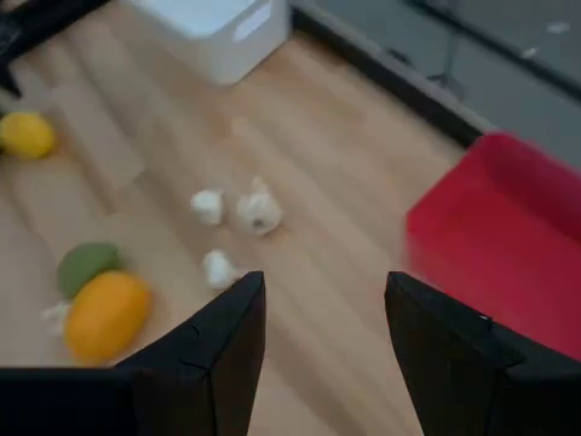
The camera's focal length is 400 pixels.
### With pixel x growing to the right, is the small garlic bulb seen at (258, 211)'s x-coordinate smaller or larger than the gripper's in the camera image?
smaller

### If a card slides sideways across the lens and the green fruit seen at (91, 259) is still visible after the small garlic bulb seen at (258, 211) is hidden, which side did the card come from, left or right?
right

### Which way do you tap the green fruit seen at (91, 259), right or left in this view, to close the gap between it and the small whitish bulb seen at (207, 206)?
right

